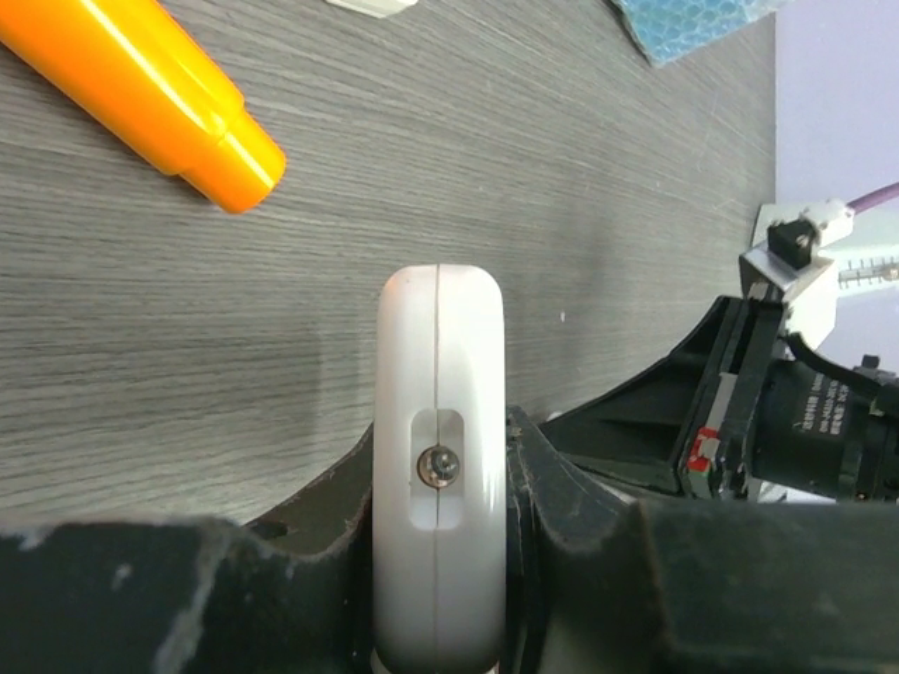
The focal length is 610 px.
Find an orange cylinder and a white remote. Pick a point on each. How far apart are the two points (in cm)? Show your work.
Orange cylinder: at (113, 70), depth ≈ 13.9 cm
White remote: at (440, 365), depth ≈ 8.2 cm
Offset in the image plane ≈ 10.3 cm
Depth offset = 13.9 - 8.2 = 5.7 cm
Straight-line distance = sqrt(offset in the image plane^2 + depth offset^2) = sqrt(10.3^2 + 5.7^2) = 11.8 cm
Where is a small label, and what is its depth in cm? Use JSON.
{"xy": [812, 416], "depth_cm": 24.8}
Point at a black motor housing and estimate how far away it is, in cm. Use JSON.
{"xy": [860, 438], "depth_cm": 23.6}
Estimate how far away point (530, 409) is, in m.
0.324
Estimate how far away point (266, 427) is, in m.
0.201
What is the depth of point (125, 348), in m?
0.167
